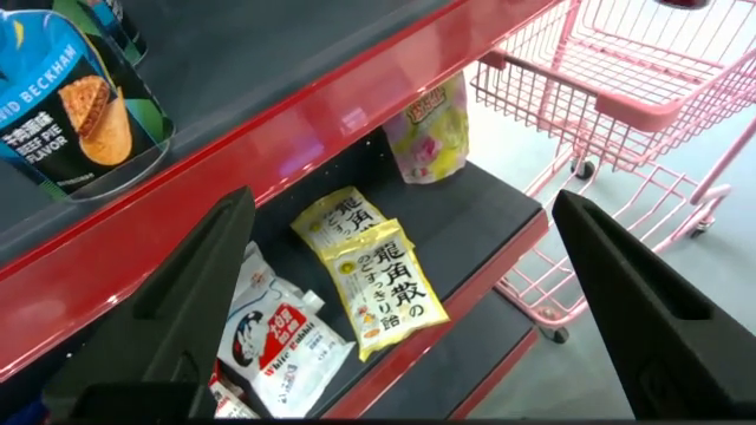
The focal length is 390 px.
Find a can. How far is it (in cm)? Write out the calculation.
Pixel: (85, 123)
Edges: (86, 31), (86, 198)
Size in the image = 198 - 31 = 167 px
Physical size ≈ 7.1 cm
Distance from the camera = focal length × physical size / size in the image = 390 × 7.1 / 167 = 16.6 cm
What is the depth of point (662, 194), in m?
1.212
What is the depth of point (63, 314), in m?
0.180
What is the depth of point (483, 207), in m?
0.672
